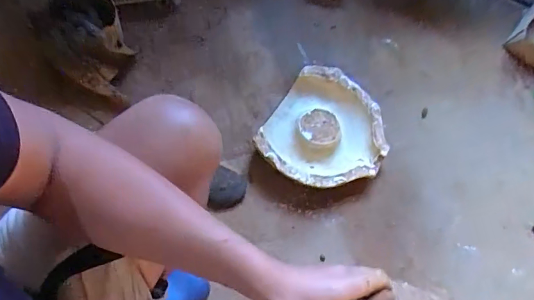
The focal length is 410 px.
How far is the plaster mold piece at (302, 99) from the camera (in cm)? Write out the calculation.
Opposite edges: (280, 102), (378, 172)
Real span ≈ 27.4 cm
Span in pixels = √((378 − 280)² + (172 − 102)²) = 120 px
Depth = focal length × real span ÷ span in pixels = 410 × 27.4 ÷ 120 = 93.6 cm
